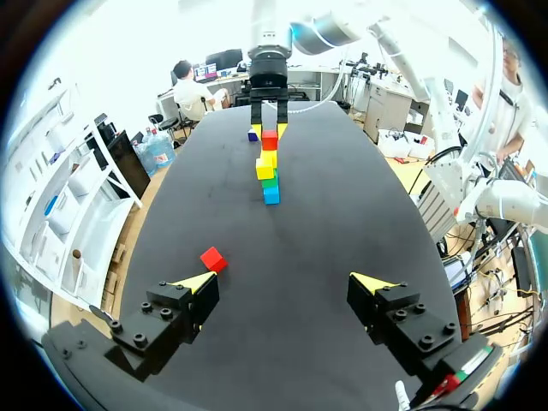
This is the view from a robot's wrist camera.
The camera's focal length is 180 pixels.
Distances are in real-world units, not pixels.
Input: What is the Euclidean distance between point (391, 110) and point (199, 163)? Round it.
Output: approximately 85 inches
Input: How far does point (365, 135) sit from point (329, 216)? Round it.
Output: approximately 17 inches
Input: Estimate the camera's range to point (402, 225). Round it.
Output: approximately 13 inches
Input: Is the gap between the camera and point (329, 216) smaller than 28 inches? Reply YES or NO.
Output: YES
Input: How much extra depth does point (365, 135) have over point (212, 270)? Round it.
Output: approximately 12 inches
